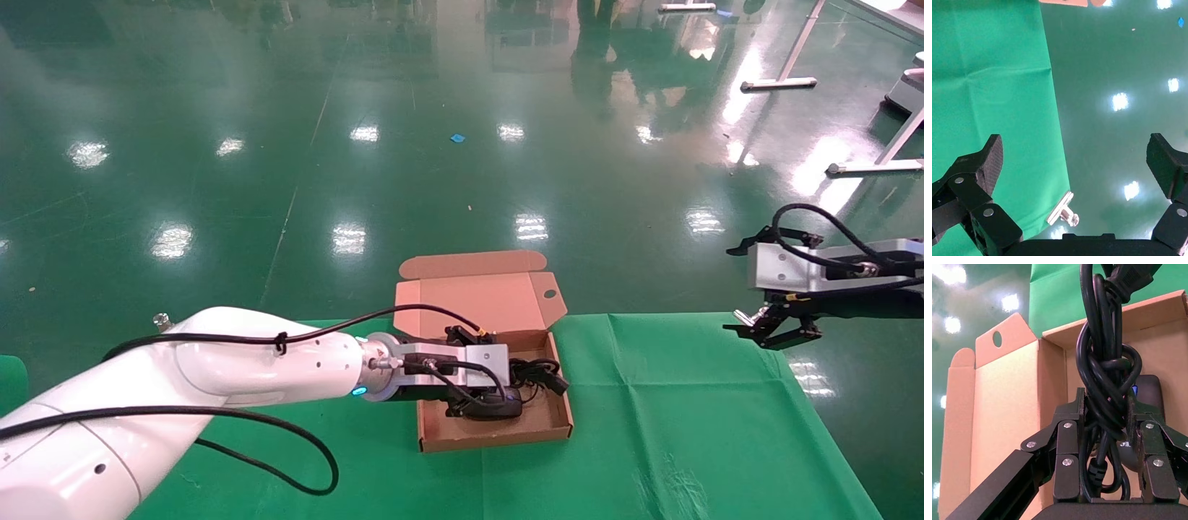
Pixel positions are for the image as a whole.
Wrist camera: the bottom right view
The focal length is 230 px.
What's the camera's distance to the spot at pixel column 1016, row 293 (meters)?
Estimated at 0.430 m.
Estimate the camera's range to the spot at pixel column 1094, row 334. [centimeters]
Approximately 14.1 cm.
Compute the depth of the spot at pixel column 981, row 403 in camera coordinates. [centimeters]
About 40.5 cm.
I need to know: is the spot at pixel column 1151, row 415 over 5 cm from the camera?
yes
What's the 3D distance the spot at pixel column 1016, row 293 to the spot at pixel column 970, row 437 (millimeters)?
Roughly 264 mm in a straight line.
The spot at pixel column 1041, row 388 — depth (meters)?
Maybe 0.329 m.
